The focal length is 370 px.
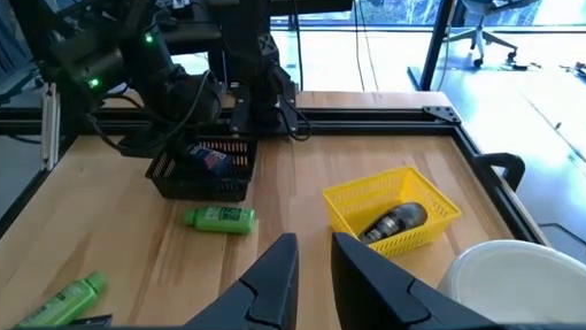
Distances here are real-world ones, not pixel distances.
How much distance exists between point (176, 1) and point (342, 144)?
0.712 m

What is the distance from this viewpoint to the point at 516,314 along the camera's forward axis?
0.198 m

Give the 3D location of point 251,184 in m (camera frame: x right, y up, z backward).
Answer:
(-0.068, -0.032, -0.603)

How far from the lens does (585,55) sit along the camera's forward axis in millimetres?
3243

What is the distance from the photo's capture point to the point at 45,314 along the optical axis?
0.385 metres

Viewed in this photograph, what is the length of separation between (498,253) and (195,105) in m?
0.365

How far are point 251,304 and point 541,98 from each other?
3252 mm

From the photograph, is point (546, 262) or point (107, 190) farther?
point (107, 190)

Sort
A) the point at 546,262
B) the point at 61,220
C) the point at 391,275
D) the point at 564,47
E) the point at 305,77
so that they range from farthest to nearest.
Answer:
the point at 564,47
the point at 305,77
the point at 61,220
the point at 546,262
the point at 391,275

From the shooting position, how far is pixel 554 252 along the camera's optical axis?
23.2cm

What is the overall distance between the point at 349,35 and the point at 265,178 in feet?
10.880

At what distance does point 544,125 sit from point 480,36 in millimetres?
1170

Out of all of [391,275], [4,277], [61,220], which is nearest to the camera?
[391,275]

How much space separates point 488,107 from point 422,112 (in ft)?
7.072

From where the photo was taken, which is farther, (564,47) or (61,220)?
(564,47)

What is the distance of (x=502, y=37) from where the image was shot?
343.7 cm

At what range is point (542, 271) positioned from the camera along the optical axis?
0.723 ft

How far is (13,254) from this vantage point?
1.561 feet

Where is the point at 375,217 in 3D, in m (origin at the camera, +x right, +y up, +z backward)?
(0.122, -0.079, -0.551)

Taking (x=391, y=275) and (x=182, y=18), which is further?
(x=182, y=18)

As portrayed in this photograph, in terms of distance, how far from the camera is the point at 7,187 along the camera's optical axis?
1775 mm

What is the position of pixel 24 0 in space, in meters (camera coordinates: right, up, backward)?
(-0.402, 0.246, -0.550)

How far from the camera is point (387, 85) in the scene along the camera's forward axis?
9.223 feet
